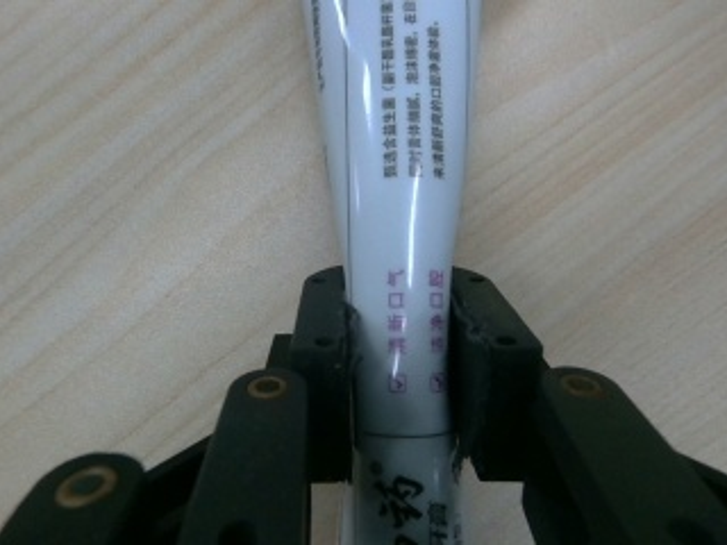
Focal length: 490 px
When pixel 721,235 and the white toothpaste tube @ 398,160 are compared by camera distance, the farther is pixel 721,235.
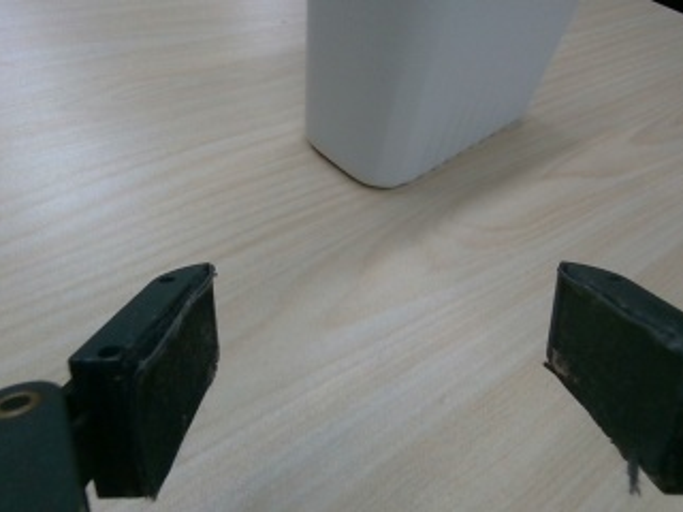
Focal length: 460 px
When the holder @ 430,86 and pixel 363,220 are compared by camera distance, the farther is pixel 363,220.
